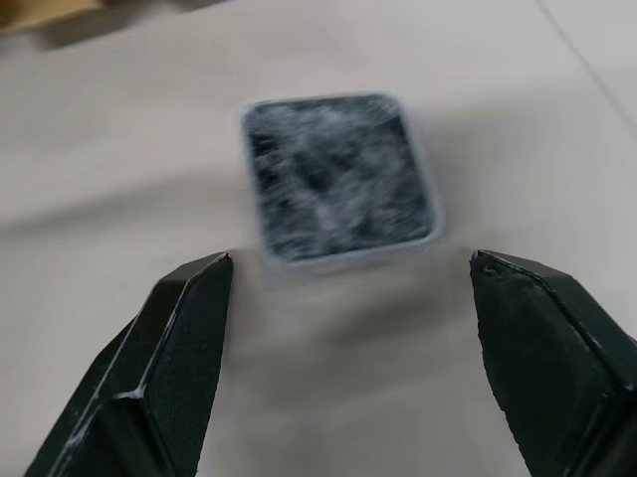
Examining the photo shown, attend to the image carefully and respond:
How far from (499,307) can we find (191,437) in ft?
0.212

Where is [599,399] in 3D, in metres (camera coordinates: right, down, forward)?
(0.040, 0.023, 0.055)

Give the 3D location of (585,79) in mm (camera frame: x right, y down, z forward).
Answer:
(96, -56, 138)

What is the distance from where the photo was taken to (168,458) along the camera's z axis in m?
0.062

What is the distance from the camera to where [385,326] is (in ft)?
0.320

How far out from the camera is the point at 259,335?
0.094 m

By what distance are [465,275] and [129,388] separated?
82mm

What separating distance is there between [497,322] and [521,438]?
0.071 ft

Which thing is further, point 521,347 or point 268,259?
point 268,259

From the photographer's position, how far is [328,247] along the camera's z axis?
0.089 m

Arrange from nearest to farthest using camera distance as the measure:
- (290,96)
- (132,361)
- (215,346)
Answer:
(132,361) < (215,346) < (290,96)

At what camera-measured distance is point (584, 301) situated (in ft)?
0.217

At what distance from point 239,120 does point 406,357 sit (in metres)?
0.076

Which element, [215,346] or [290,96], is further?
[290,96]

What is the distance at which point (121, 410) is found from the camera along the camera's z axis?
0.056 metres

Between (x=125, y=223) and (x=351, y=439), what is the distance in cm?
7.5

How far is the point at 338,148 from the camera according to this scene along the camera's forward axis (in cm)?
9.7

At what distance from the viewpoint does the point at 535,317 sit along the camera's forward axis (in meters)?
0.068

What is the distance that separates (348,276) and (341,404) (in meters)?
0.030

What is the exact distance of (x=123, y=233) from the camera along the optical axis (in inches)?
3.89

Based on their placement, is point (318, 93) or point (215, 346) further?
point (318, 93)

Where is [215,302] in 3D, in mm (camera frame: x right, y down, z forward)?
(-22, 14, 86)

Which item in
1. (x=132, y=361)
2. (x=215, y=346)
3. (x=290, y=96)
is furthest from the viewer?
(x=290, y=96)
